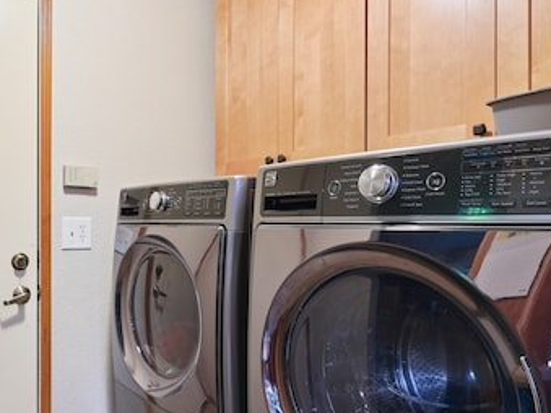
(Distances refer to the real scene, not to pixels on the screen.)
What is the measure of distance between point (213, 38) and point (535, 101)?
156 centimetres

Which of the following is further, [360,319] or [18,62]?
[18,62]

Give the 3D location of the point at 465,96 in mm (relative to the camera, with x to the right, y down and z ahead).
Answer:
(482, -285, 1414)

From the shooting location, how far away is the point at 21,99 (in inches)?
63.1

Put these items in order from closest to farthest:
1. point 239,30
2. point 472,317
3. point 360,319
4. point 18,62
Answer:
1. point 472,317
2. point 360,319
3. point 18,62
4. point 239,30

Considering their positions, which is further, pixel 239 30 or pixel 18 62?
pixel 239 30

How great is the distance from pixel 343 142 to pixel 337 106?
126mm

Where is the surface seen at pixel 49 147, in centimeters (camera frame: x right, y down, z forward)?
(-84, -22, 166)

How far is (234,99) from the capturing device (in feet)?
6.77

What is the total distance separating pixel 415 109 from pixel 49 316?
140 cm

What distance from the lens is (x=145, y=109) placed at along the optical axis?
2.00 meters

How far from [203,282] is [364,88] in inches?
31.7

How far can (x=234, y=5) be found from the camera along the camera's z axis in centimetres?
209

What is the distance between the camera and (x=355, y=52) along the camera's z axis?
1649 mm

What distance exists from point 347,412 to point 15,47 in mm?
1569

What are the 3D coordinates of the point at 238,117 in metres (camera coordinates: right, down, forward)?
(-0.17, -0.37, 2.05)

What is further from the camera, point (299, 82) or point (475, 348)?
point (299, 82)

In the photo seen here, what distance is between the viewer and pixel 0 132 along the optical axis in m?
1.54

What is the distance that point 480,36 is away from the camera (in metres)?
1.40

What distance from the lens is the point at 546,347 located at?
762 mm

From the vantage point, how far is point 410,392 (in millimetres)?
996

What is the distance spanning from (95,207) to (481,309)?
1.43m

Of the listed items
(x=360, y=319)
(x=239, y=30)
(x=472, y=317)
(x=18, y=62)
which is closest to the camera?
(x=472, y=317)
